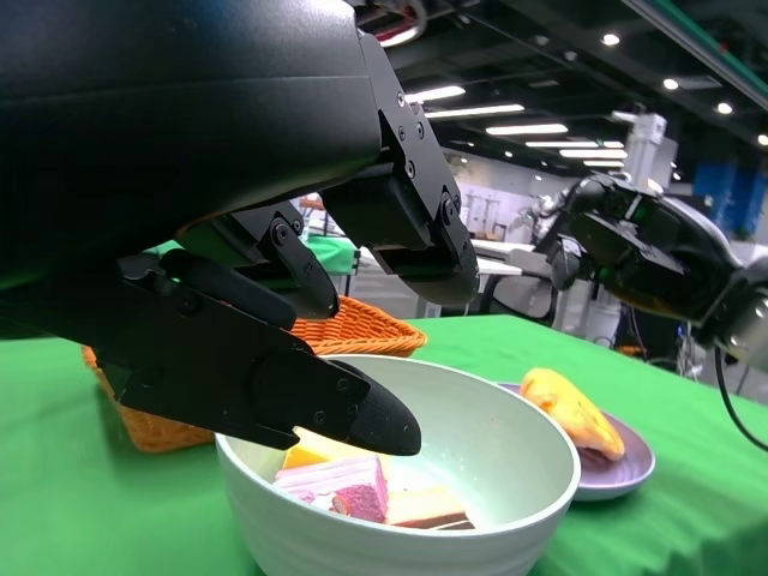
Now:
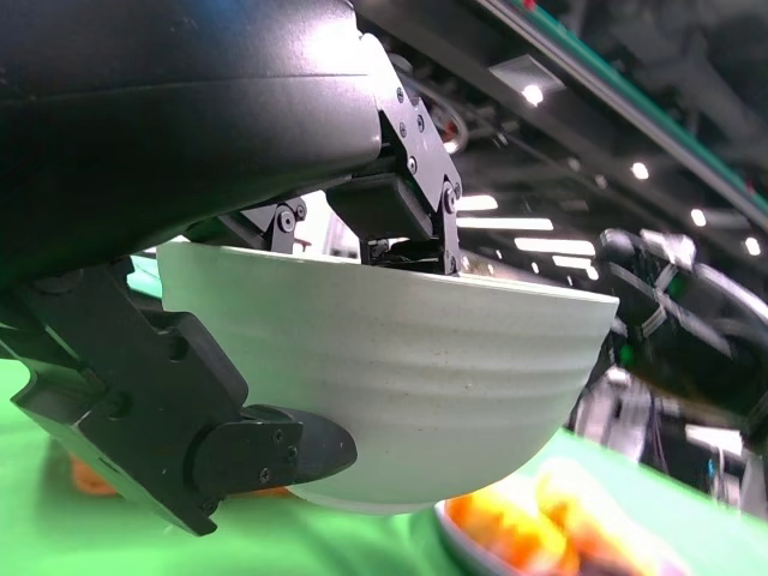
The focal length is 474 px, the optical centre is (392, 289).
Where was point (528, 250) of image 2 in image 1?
[499, 134]
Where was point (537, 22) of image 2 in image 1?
out of view
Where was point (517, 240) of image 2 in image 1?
[488, 129]
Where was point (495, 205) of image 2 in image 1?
[462, 92]
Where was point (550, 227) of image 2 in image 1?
[520, 110]
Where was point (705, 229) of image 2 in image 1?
[676, 94]
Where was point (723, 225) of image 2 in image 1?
[695, 87]
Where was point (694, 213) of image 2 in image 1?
[666, 81]
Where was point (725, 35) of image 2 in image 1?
out of view
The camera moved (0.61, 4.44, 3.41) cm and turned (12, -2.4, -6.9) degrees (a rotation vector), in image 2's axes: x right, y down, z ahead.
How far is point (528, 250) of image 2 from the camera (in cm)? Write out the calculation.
In image 1: (499, 134)
Lens distortion: small
Without the rotation = (499, 134) rotated by (-12, 2.4, 6.9) degrees = (527, 251)
Disparity in x = 527 - 528 = -1 px, too small to triangulate
Depth by eye ≈ 555.5 cm
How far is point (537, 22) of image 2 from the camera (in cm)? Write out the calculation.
In image 1: out of view, so can't triangulate
Depth by eye ≈ 246.8 cm
